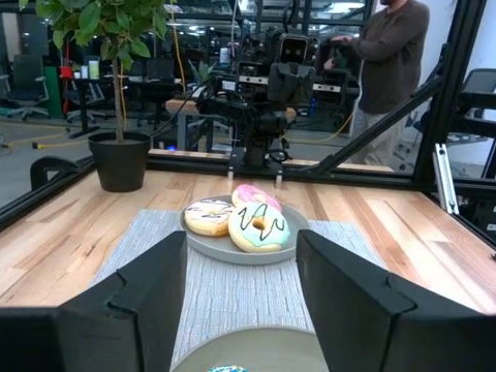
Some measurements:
### Relative to my fingertips, how far to the side is the small tan donut located at 208,212, in mm?
21 mm left, roughly.

### Which way should you move, and how far in each direction, so you point directly at the grey round plate located at 266,349, in mm?
Shift it 34 mm right and 172 mm down.

### Teleop check — nudging the hand 90 mm forward, would it still be short of the grey round plate located at 266,349?
Yes

### Approach-axis distance from fingertips to the small tan donut located at 208,212, please. Measure in mm.
Approximately 360 mm.

